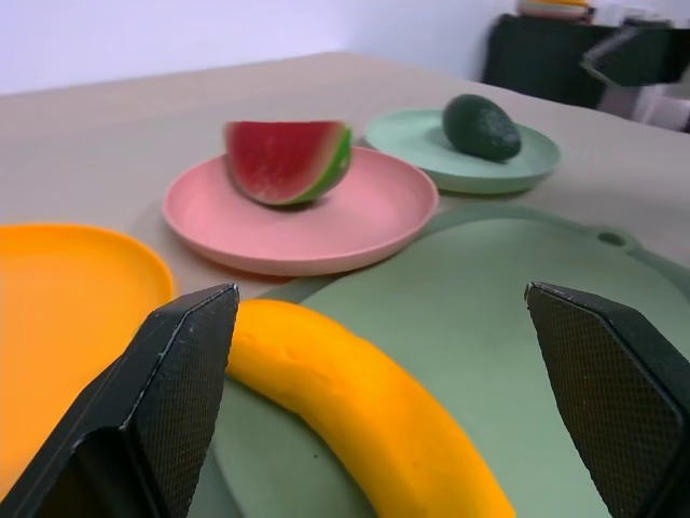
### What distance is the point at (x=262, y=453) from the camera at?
159 mm from the camera.

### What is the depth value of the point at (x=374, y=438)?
130 mm.

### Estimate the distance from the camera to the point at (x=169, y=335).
Looks like 69 mm.

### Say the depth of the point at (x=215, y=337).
I'd say 86 mm.

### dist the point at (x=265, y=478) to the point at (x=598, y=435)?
That's roughly 117 mm.

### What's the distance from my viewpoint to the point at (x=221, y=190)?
338 mm, roughly.

